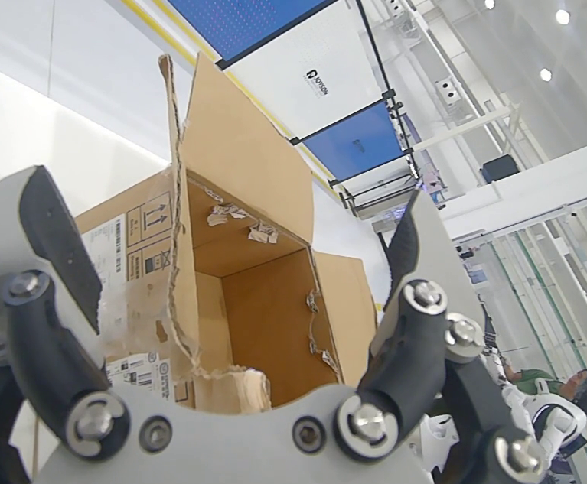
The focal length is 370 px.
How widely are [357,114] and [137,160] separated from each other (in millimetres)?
3387

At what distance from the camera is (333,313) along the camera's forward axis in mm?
542

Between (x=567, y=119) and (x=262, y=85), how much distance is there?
18.001 ft

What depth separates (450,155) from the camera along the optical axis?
6.40 meters

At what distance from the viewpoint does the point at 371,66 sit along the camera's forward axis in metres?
2.94

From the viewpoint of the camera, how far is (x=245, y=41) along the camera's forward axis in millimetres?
2314

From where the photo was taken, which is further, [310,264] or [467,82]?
[467,82]

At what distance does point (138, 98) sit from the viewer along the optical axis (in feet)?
5.03

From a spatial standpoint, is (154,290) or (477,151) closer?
(154,290)

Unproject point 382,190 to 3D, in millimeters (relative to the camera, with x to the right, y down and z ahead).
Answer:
(1304, -782, 5638)

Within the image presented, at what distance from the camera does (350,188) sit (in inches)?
215.54

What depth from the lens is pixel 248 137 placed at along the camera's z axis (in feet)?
1.30

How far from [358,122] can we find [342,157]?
0.69 meters

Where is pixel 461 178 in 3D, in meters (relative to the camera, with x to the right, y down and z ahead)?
(2.718, -1.050, 6.310)

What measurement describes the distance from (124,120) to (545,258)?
721.0 centimetres

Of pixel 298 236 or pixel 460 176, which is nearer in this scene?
pixel 298 236

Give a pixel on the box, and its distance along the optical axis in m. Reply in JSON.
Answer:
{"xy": [262, 310], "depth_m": 0.556}

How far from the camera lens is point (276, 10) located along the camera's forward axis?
2.15 m
